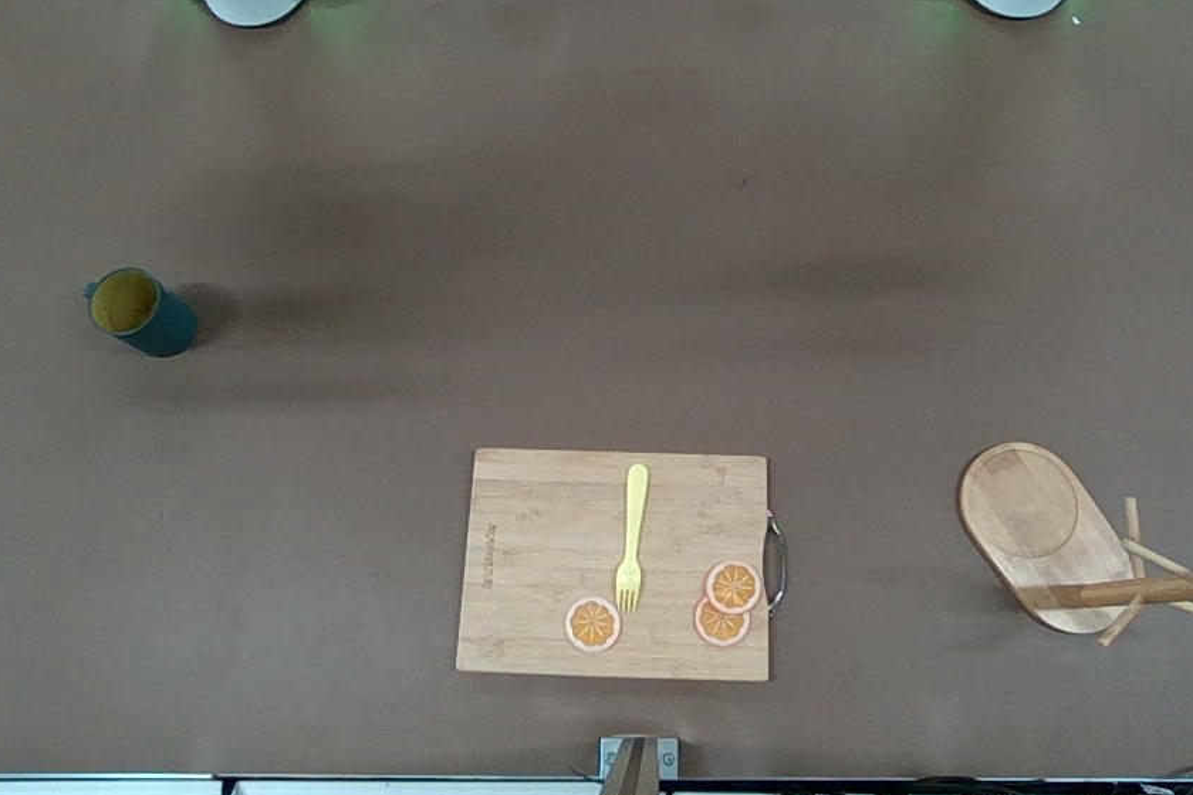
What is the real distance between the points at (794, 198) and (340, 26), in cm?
66.7
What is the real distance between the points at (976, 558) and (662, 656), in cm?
35.9
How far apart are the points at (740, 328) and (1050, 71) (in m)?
0.56
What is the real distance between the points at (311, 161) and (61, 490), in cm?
48.8
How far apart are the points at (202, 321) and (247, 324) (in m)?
0.06
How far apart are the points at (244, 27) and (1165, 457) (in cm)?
129.0
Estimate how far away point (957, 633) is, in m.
1.00
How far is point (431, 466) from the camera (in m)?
1.08
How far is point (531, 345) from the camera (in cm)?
112.5
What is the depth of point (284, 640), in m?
1.01
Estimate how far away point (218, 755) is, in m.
0.97
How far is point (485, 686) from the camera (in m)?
0.99
